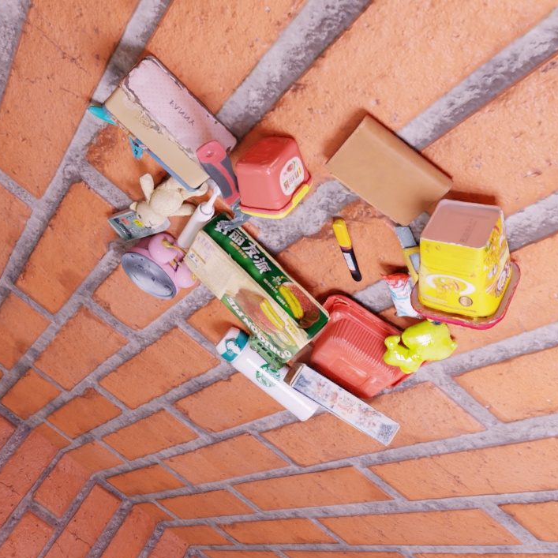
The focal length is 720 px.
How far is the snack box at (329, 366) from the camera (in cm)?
128.8
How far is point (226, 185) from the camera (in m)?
0.963
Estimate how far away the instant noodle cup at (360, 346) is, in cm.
115.9
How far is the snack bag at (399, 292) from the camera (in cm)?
103.5
